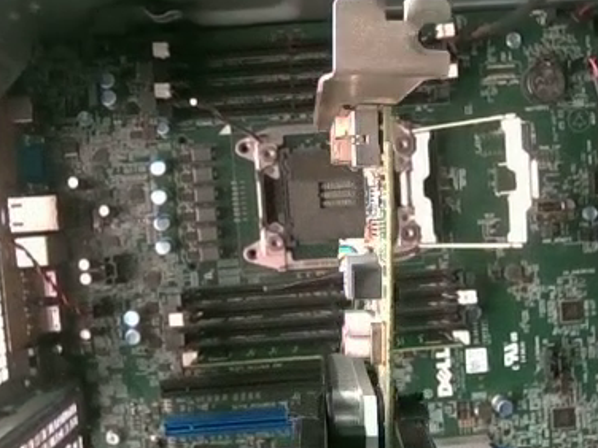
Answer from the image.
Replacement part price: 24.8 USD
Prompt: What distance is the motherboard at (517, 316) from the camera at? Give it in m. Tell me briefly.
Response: That's 0.332 m.

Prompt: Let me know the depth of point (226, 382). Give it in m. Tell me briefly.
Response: It's roughly 0.327 m from the lens.

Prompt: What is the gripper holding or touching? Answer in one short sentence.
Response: The gripper is holding an expansion card with a metal bracket on its end.

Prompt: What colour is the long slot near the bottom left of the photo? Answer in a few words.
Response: Bright blue.

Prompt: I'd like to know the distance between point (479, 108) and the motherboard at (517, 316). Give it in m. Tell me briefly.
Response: Around 0.113 m, point to point.

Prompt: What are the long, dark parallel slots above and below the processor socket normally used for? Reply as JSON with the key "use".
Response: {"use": "holding memory modules (RAM)"}

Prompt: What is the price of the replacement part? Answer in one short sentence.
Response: The replacement part costs 24.8 USD.

